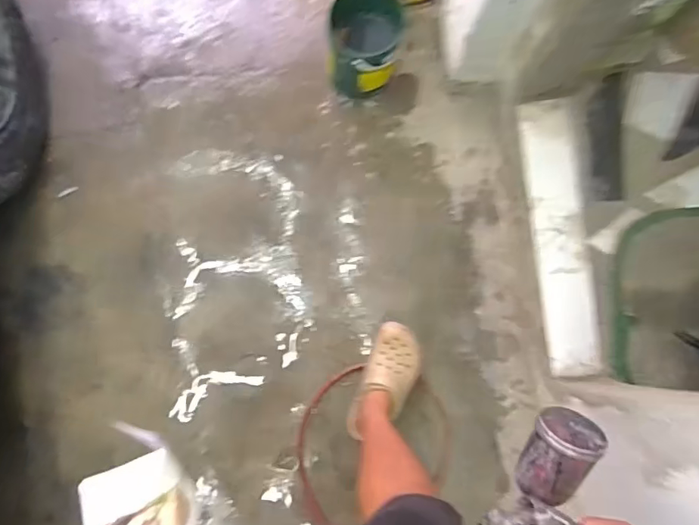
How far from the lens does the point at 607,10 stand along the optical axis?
940 millimetres

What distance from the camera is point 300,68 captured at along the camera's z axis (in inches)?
54.78

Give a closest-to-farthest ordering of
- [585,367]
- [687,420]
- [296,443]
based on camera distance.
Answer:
[687,420] → [585,367] → [296,443]

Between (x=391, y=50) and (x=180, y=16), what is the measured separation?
24.92 inches

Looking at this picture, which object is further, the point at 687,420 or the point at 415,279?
the point at 415,279

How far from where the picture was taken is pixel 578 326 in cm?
118.5

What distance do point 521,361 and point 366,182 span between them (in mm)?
583

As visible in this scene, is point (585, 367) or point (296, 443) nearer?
point (585, 367)

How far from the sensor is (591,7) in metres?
0.942

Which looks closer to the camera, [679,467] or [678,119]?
[679,467]

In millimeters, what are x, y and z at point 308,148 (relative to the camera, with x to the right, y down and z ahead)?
(-115, -295, 1379)

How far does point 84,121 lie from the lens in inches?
53.98

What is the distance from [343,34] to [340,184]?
351 mm

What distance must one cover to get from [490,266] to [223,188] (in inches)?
28.26

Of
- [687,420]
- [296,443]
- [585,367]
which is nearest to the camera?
[687,420]

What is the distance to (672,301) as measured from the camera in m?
1.173

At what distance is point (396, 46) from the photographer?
1206 mm

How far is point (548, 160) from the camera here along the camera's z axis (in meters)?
1.241

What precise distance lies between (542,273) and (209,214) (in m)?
0.833

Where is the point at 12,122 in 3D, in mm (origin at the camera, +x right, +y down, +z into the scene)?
(-831, -344, 1212)

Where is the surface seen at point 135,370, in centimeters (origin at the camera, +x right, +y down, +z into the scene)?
(-56.1, 28.2, 128.0)

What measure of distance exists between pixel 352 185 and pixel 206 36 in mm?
575

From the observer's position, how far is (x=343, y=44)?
48.58 inches
